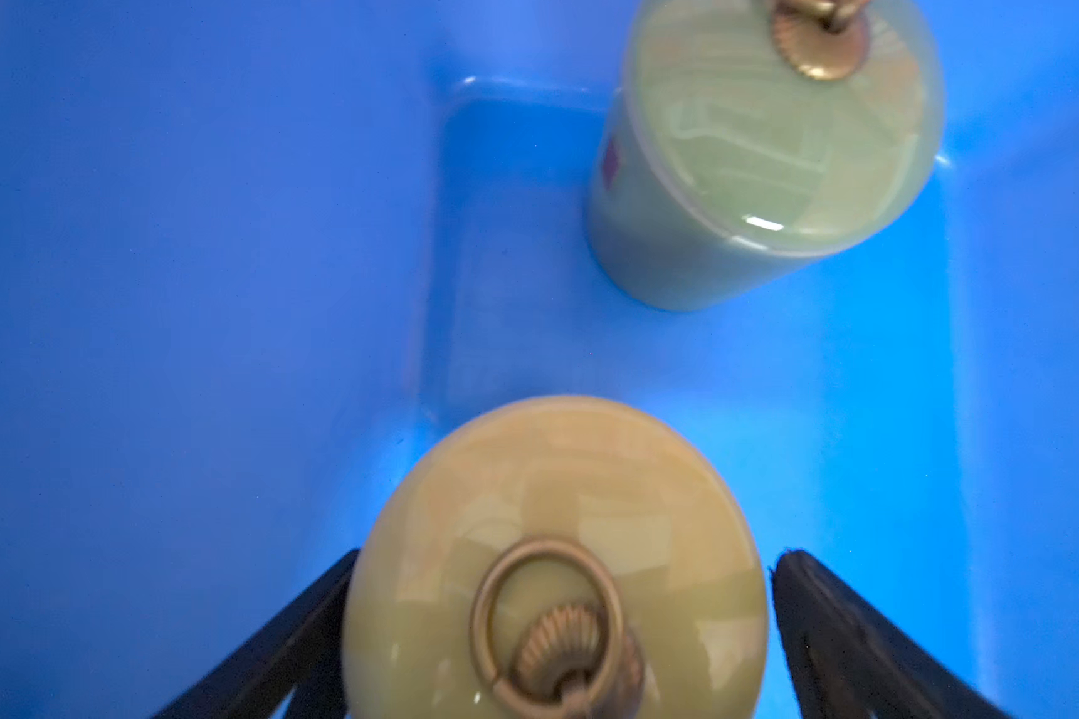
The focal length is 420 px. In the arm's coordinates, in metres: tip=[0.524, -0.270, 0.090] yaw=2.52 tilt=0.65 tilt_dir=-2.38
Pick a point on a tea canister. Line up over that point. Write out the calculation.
Tea canister: pixel (556, 539)
Going straight down, the gripper lands at: (574, 574)
Error right in the image ≈ -0.007 m
Error up in the image ≈ 0.016 m
Image right, in the arm's axes = (cos(yaw), sin(yaw)) = (cos(2.52), sin(2.52)) = (-0.813, 0.582)
Image up, in the arm's axes = (-sin(yaw), cos(yaw)) = (-0.582, -0.813)
Move = error right · image right + error up · image up = -0.007 · (-0.813, 0.582) + 0.016 · (-0.582, -0.813) = (-0.004, -0.017) m
Target = tip + move = (0.524, -0.270) + (-0.004, -0.017) = (0.520, -0.287) m
Distance to move = √((-0.004)² + (-0.017)²) = 0.017 m
Lined up before the move (within 0.02 m)? 0.017 < 0.02, so yes
